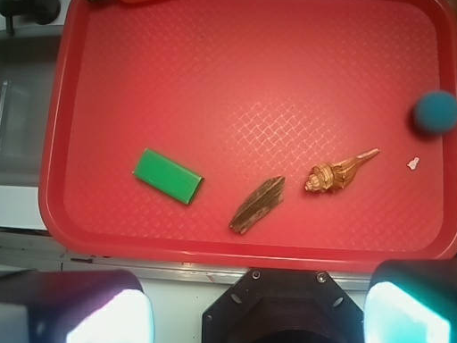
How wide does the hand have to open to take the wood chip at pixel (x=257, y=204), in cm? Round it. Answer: 2 cm
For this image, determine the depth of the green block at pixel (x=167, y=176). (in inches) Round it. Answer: 11 in
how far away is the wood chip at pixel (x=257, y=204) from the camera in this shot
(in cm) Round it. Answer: 27 cm
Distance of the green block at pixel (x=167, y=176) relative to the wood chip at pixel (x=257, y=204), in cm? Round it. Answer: 9 cm
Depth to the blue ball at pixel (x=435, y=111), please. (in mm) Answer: 263 mm
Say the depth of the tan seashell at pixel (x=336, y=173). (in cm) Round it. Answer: 27 cm
